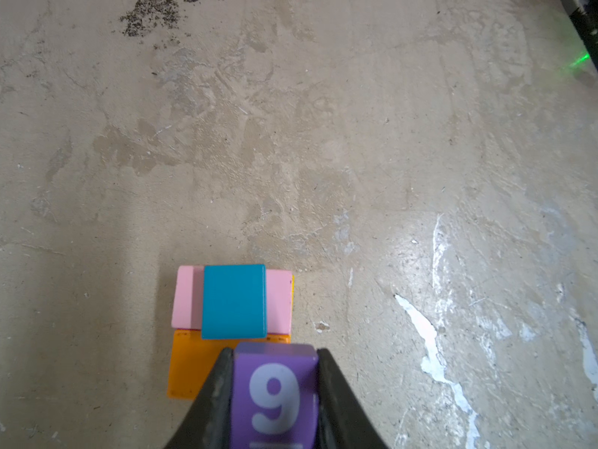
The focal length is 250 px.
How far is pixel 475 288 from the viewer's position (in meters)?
0.18

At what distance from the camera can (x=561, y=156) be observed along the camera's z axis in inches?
8.18

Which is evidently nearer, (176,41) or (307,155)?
(307,155)

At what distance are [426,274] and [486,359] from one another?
0.06 meters

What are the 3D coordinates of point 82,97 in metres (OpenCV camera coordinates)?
(-0.189, -0.103, 0.200)

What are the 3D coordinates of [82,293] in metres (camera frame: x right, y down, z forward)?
(-0.153, 0.045, 0.163)

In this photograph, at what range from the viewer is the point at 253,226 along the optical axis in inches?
7.12

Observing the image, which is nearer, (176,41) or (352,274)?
(352,274)

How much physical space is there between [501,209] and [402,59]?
0.448 feet

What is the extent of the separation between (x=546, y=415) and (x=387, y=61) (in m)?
0.25

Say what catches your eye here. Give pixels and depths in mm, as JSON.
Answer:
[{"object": "pink block", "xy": [278, 303], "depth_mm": 127}, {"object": "orange block", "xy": [188, 366], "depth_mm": 117}, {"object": "teal block", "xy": [234, 301], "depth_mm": 111}, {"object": "purple block", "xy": [274, 392], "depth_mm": 85}, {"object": "tower", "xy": [184, 299], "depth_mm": 124}]

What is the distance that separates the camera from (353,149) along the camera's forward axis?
0.20m

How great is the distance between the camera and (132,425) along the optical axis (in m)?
0.15

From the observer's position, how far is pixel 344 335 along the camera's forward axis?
16.7cm

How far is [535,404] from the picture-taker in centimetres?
16.5

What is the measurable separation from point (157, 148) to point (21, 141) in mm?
119

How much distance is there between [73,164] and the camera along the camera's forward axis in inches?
7.28
